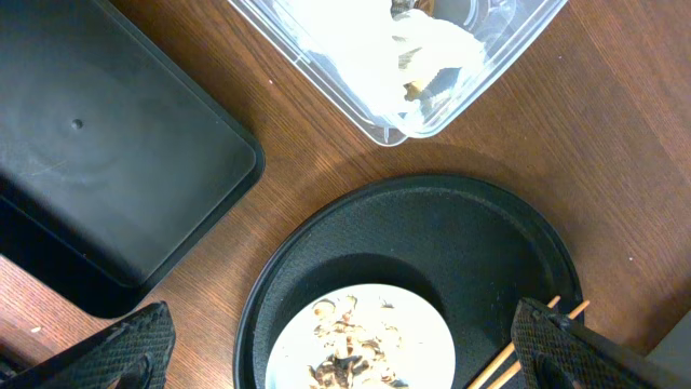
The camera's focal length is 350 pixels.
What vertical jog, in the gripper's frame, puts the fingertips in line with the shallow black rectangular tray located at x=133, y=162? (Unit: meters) Down 0.031 m.
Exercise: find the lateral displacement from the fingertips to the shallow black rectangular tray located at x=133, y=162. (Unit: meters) Left 0.179 m.
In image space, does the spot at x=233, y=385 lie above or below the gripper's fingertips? Below.
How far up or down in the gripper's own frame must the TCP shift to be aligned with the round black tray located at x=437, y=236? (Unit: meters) Down 0.118 m.
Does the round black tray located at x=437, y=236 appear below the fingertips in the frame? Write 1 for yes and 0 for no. 0.
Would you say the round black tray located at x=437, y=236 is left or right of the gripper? Right.
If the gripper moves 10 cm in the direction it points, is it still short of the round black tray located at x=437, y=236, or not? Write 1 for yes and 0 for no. 1
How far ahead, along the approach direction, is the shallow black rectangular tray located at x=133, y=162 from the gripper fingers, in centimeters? 20.2 cm.
